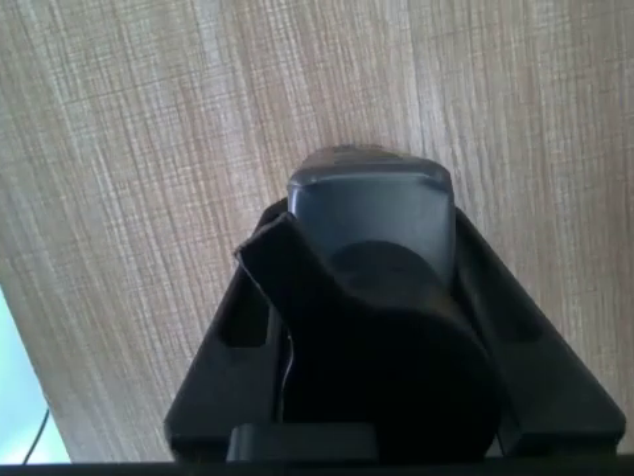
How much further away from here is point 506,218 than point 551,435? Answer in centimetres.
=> Approximately 12.6 cm.
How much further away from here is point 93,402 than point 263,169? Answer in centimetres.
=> Approximately 3.1 cm.
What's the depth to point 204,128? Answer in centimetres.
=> Maybe 18.3 cm.
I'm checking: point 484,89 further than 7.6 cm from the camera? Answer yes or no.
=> Yes.
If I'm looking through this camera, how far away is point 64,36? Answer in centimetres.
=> It's about 17.4 cm away.
